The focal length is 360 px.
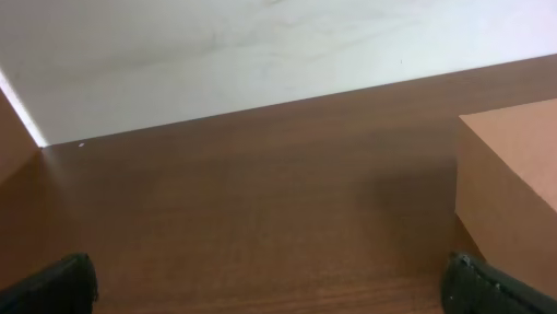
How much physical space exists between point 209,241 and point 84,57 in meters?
0.452

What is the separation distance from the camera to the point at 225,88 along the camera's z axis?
2.069 ft

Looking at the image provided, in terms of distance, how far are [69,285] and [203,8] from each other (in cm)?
55.0

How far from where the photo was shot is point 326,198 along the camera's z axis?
0.389 m

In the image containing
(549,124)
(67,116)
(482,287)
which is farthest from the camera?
(67,116)

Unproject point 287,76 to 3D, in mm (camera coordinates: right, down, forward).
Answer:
(16, -140, 612)

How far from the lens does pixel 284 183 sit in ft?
1.405

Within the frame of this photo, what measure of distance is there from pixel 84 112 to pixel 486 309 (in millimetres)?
743

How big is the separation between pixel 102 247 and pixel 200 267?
0.137 m

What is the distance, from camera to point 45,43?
60.6cm

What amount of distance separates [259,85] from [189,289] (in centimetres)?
39.1

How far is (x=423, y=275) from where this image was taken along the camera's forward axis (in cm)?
28.4

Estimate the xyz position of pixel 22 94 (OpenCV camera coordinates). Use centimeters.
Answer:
(-49.4, -12.0, 66.6)

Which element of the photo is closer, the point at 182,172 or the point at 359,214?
the point at 359,214

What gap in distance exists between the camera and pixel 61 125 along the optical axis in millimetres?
698

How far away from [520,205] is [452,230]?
10.8 cm

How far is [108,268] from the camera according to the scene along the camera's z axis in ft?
1.216

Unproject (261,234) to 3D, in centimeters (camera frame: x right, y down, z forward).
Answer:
(-1.7, 7.8, 36.3)

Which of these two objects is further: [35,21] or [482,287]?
[35,21]

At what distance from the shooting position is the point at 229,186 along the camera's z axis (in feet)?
1.467

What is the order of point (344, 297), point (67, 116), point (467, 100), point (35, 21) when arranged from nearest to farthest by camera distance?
point (344, 297) < point (467, 100) < point (35, 21) < point (67, 116)

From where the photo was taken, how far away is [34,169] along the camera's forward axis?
0.639 metres

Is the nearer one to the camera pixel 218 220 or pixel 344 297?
pixel 344 297
